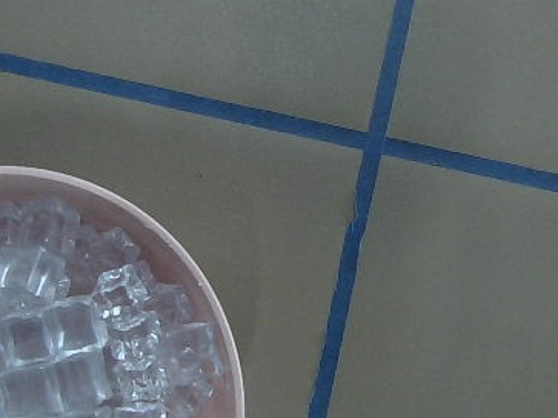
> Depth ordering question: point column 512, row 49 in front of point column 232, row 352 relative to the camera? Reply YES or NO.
NO
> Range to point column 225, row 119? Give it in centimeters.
39.1
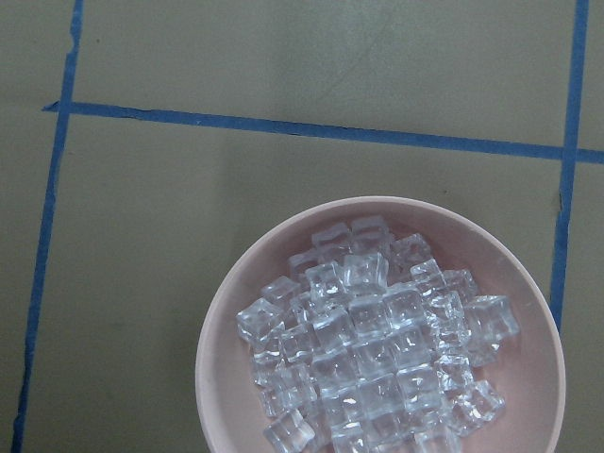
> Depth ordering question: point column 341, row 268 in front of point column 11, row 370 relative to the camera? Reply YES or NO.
YES
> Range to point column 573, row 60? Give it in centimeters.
33.6
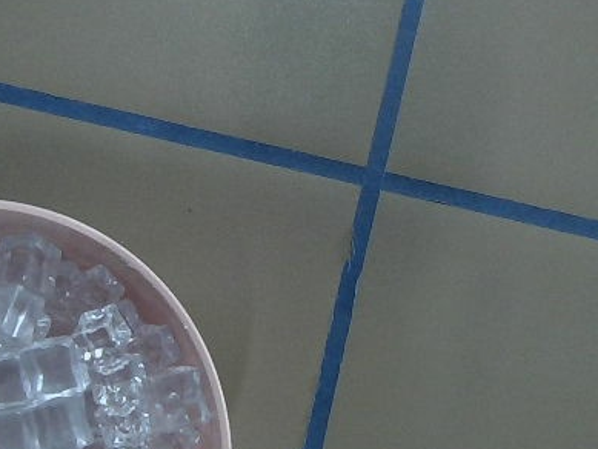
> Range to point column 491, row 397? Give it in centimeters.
37.2
